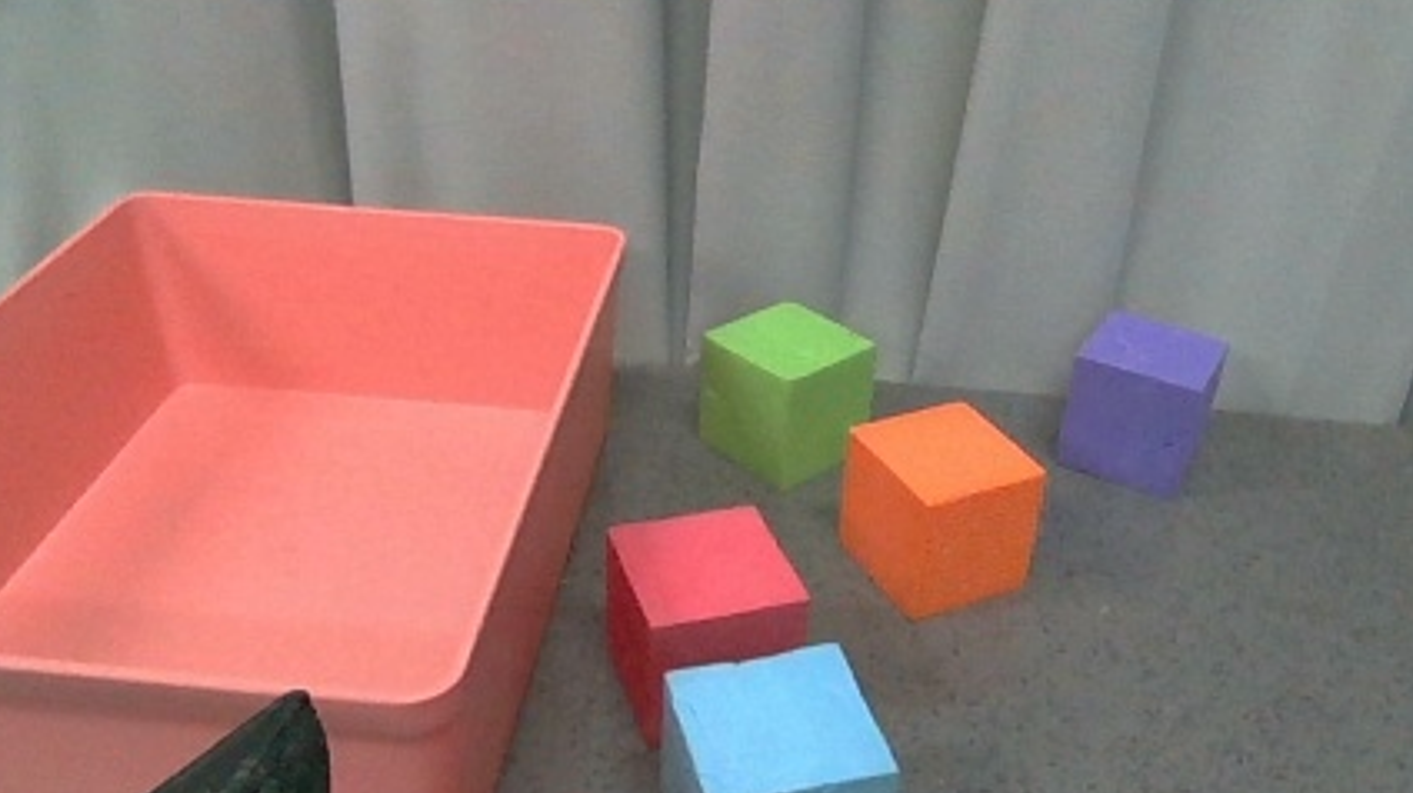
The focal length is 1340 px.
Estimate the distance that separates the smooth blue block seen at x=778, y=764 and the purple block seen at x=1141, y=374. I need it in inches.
12.3 inches

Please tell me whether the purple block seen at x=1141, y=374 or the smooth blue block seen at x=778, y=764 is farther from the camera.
the purple block

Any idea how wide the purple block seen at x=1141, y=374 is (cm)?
6.6 centimeters

